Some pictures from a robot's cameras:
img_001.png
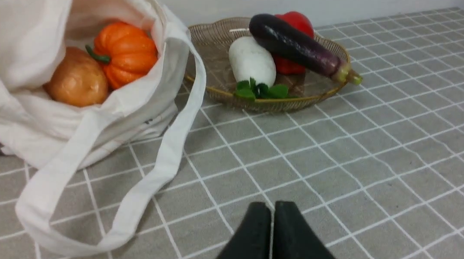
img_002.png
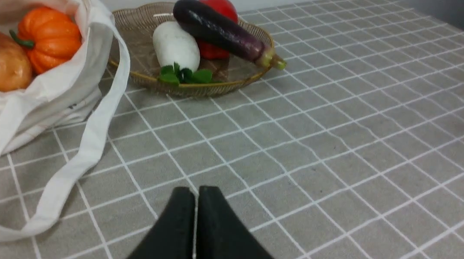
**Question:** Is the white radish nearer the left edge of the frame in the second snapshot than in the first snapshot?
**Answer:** Yes

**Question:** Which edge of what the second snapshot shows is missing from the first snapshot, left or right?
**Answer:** Right

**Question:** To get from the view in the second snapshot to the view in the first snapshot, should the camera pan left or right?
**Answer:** Left

